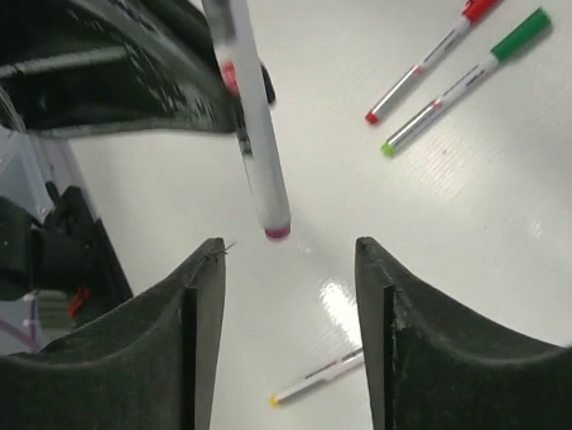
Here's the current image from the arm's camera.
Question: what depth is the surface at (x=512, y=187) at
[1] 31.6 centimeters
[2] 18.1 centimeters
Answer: [1] 31.6 centimeters

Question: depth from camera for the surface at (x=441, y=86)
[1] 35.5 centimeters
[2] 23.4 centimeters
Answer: [1] 35.5 centimeters

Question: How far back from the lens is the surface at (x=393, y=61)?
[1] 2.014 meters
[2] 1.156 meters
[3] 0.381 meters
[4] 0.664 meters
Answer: [3] 0.381 meters

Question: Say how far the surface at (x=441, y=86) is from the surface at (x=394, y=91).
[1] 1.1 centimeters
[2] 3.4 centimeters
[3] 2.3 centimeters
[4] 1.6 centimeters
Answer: [2] 3.4 centimeters

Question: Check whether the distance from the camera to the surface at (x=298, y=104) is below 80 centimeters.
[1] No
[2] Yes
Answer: [2] Yes

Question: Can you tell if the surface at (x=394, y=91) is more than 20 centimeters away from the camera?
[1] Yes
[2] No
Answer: [1] Yes

